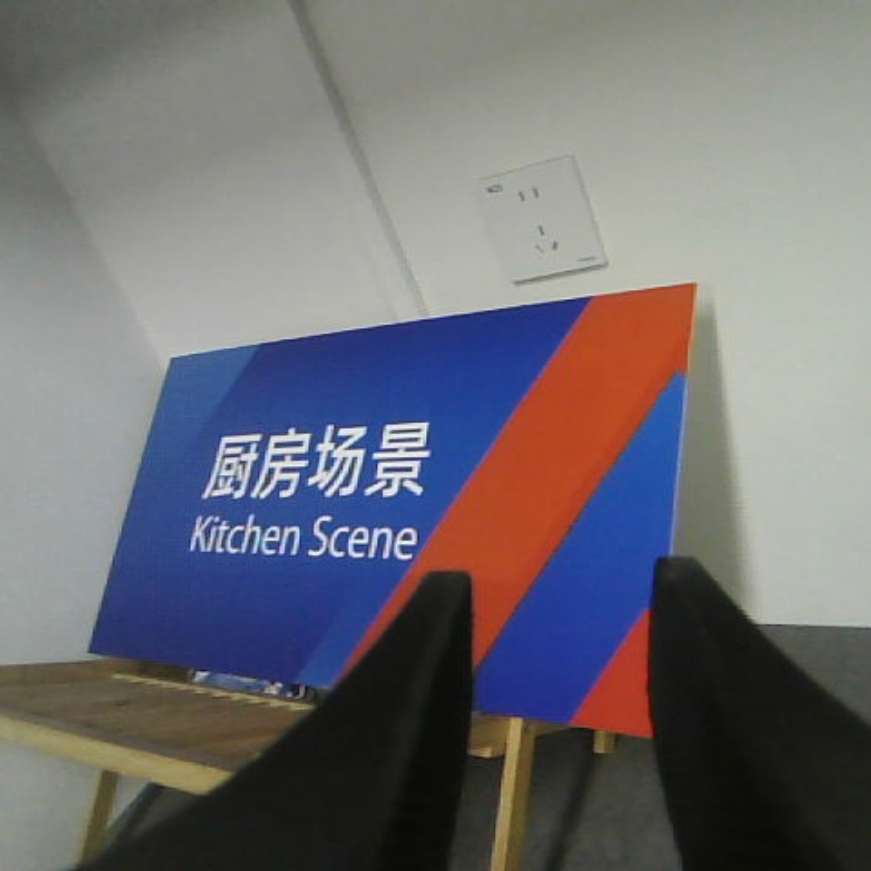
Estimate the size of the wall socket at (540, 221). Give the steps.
True size ≈ 9.3 cm
Edge pixels: (523, 167), (558, 278)
Size in pixels = sqrt((558 - 523)^2 + (278 - 167)^2) = 116 px
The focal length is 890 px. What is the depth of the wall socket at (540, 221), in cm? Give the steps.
Depth = focal length * true size / size in pixels = 890 * 9.3 / 116 = 71.4 cm
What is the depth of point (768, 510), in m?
0.73
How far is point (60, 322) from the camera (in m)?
0.88
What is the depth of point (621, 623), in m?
0.55
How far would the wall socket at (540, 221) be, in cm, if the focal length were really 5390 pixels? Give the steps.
Depth = focal length * true size / size in pixels = 5390 * 9.3 / 116 = 432.1 cm
